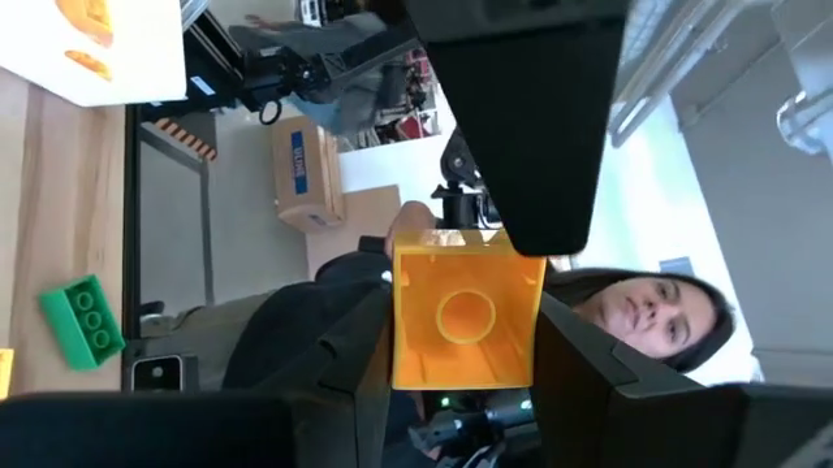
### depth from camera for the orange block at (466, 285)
around 9.1 cm

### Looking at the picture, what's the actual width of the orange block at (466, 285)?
around 3.1 cm

